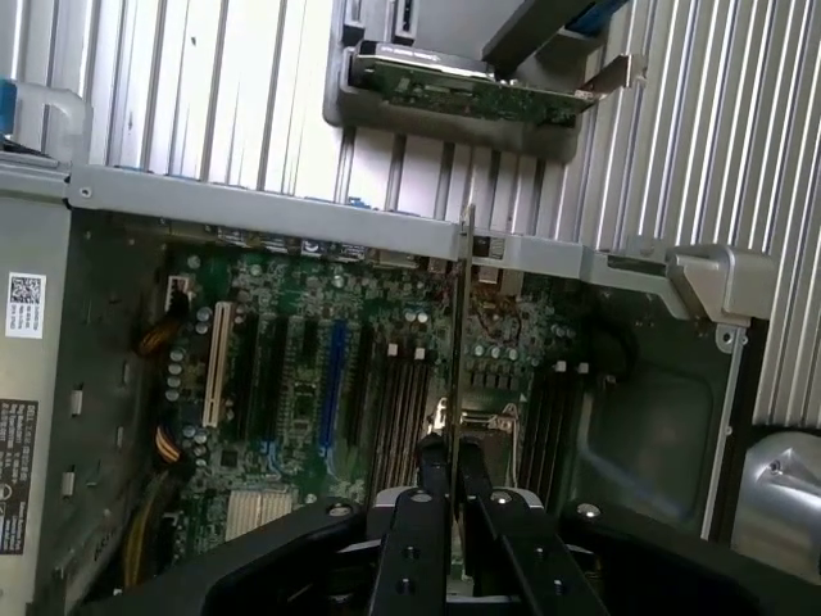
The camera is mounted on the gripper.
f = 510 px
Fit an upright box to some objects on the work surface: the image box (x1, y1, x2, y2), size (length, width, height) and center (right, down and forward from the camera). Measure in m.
1. silver metal part: [580, 54, 648, 98]; [0.020, 0.013, 0.126]; [0.116, -0.141, 0.351] m

